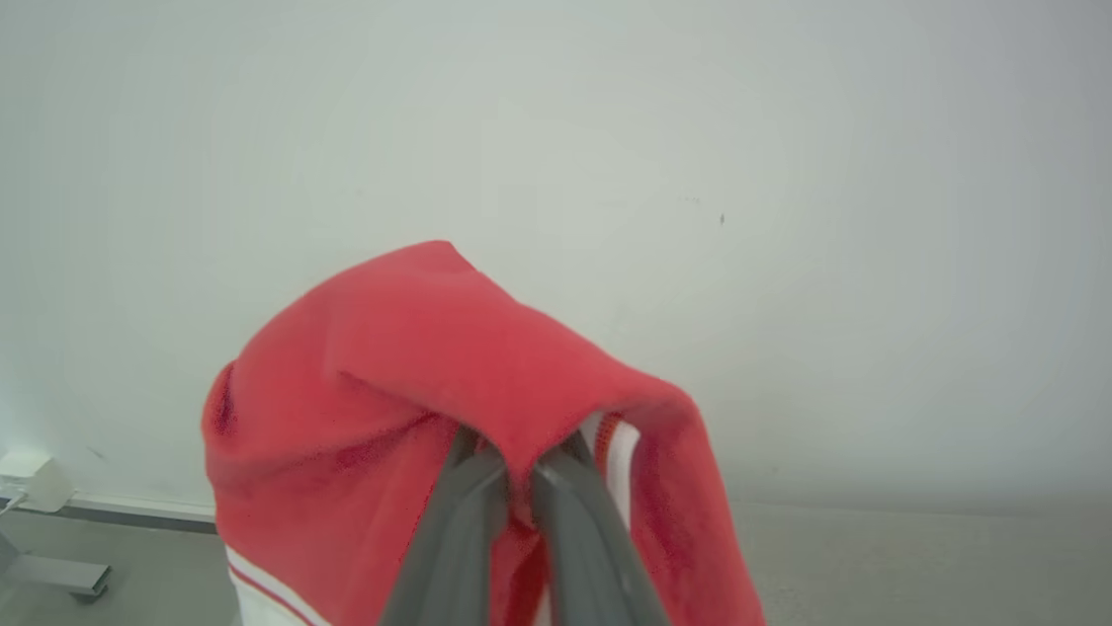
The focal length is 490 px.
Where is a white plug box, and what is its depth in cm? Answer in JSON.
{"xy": [32, 475], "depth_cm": 65.1}
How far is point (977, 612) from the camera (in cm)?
41.2
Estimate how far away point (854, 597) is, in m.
0.429
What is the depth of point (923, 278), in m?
0.493
